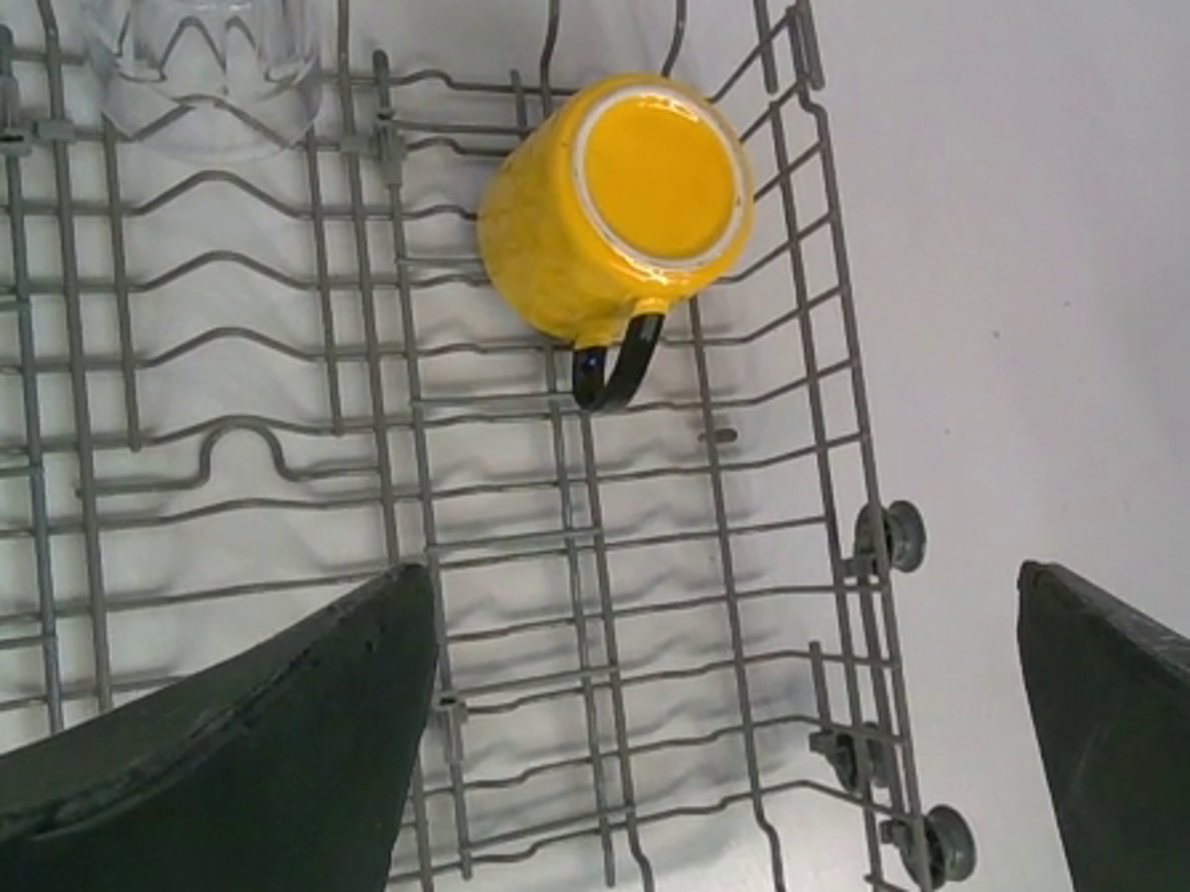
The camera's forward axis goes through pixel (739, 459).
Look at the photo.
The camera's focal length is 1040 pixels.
pos of the yellow mug relative to cam, x forward, y left, z up, in centimetres (36.7, 4.4, 8.8)
